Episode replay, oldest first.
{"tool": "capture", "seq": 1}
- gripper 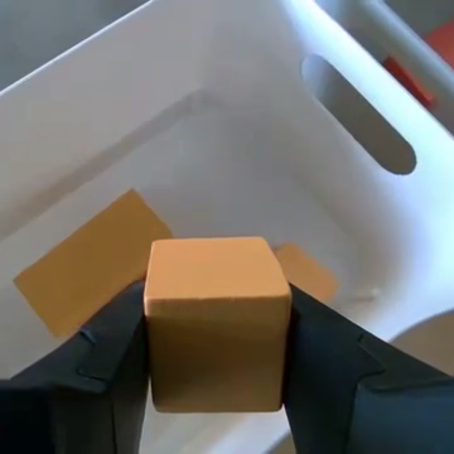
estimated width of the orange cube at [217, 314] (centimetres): 2.9
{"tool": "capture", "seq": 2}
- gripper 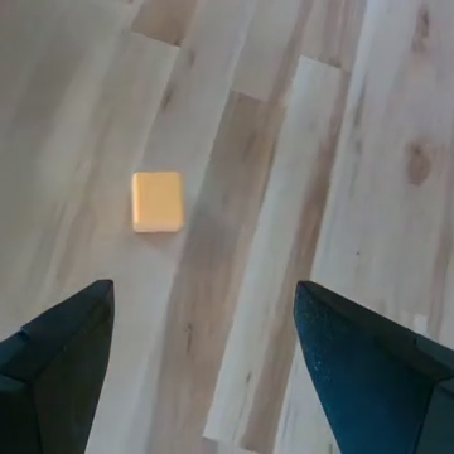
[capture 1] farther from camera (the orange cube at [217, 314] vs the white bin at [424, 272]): white bin
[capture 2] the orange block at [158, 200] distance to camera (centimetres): 23.8
